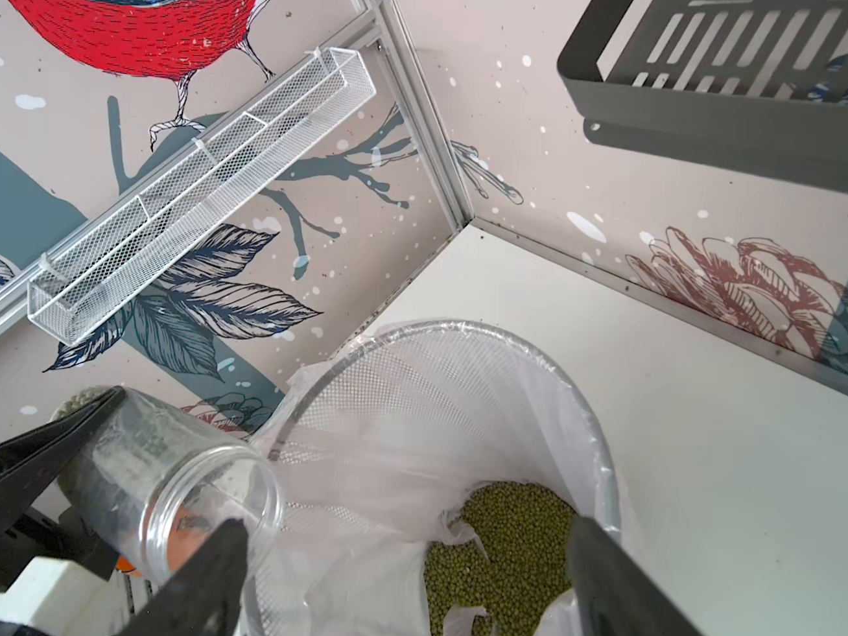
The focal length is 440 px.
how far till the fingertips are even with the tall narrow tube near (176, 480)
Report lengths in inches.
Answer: around 3.3 inches
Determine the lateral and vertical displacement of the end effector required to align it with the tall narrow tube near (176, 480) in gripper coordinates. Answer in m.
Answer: 0.110 meters to the left and 0.080 meters down
